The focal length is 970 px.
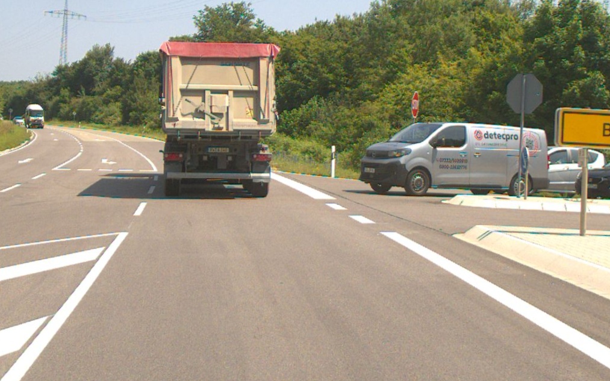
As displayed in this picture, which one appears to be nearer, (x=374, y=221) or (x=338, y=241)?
(x=338, y=241)

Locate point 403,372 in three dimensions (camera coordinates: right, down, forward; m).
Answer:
(0.63, 1.12, 6.41)

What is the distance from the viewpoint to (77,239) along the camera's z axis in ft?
44.3

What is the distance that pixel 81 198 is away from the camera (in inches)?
832

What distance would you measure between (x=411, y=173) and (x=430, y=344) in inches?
699

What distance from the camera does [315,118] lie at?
6510 cm

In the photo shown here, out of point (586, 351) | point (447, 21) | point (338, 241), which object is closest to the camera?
point (586, 351)

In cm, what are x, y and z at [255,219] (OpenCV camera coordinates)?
(-85, 48, 1684)

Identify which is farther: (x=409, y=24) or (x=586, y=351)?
(x=409, y=24)

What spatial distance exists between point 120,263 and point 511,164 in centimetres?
1690

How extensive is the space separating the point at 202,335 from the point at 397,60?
50480 mm

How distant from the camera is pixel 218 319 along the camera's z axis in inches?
314

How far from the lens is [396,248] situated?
42.2 feet

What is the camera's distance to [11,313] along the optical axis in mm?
8037

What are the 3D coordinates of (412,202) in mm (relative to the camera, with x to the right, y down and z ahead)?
(2383, 253, 21837)

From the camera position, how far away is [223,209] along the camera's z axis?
62.0 feet

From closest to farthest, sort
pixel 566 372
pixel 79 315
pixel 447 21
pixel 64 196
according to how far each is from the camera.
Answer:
pixel 566 372 < pixel 79 315 < pixel 64 196 < pixel 447 21

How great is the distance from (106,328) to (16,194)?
15798 millimetres

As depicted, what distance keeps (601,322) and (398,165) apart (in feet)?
54.1

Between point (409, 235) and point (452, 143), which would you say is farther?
point (452, 143)

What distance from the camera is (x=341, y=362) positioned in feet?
21.9

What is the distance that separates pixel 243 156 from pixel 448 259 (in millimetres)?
10716

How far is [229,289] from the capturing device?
372 inches
